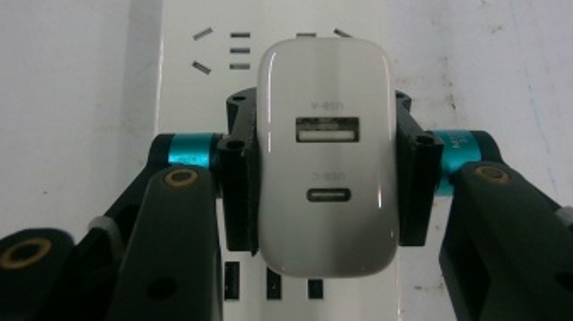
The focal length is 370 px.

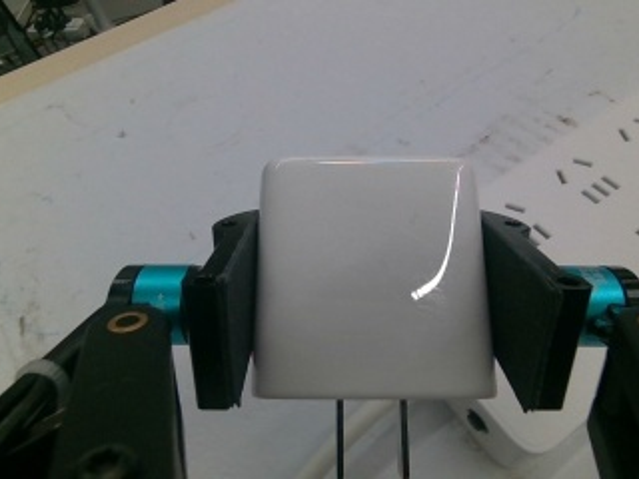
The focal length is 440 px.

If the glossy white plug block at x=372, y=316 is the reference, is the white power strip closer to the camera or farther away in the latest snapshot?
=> farther
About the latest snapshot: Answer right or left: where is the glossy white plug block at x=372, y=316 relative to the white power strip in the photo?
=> left
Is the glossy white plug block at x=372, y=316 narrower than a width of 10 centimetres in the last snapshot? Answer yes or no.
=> Yes.
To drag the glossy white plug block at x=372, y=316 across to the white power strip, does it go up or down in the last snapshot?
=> up
